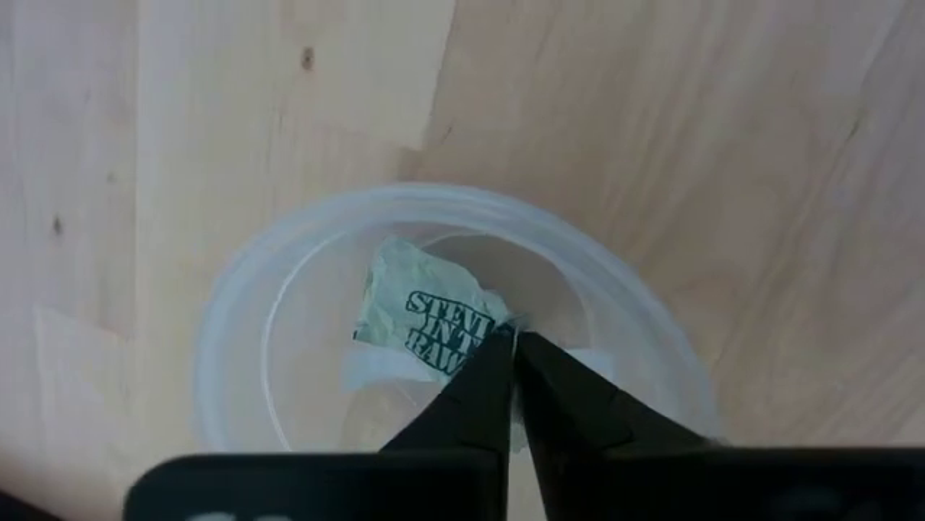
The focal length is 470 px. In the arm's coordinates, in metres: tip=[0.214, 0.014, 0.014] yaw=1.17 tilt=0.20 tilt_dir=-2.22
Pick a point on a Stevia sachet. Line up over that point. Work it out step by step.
Stevia sachet: at (419, 313)
Spot straight below the gripper: (519, 304)
Gap right in the picture ≈ -0.027 m
Gap up in the picture ≈ -0.001 m
Picture right, in the arm's axes = (cos(yaw), sin(yaw)) = (cos(1.17), sin(1.17)) = (0.390, 0.921)
Picture up, in the arm's axes = (-sin(yaw), cos(yaw)) = (-0.921, 0.390)
Move = gap right * picture right + gap up * picture up = -0.027 * (0.390, 0.921) + (-0.001) * (-0.921, 0.390) = (-0.010, -0.025) m
Target = tip + move = (0.214, 0.014) + (-0.010, -0.025) = (0.204, -0.011) m
Distance to move = sqrt((-0.010)^2 + (-0.025)^2) = 0.027 m
Lined up already (within 0.02 m)? 0.027 >= 0.02, so no
